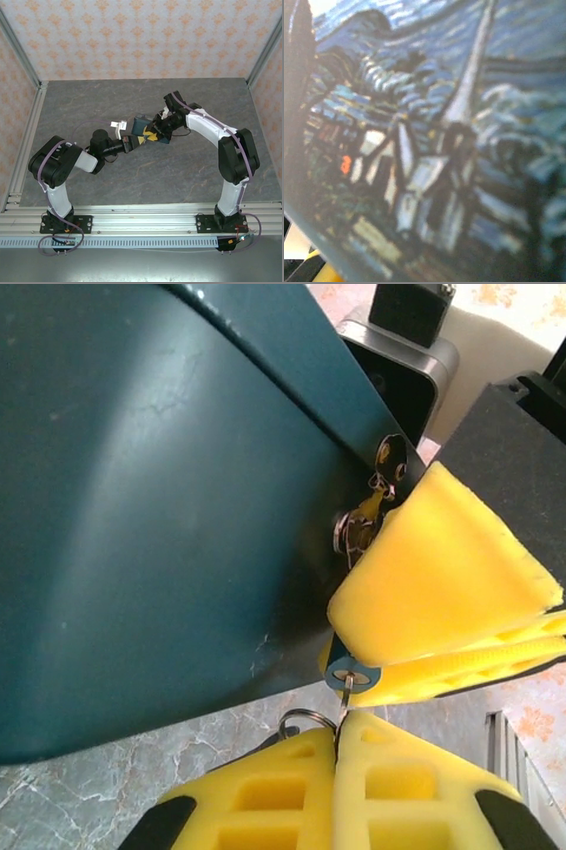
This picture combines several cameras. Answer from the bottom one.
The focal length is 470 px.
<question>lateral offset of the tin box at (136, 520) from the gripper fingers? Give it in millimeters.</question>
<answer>23mm left, more or less.</answer>
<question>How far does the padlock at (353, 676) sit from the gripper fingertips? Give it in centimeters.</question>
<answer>1.3cm from the fingertips.</answer>
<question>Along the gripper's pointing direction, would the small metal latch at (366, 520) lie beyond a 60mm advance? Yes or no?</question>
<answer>no</answer>
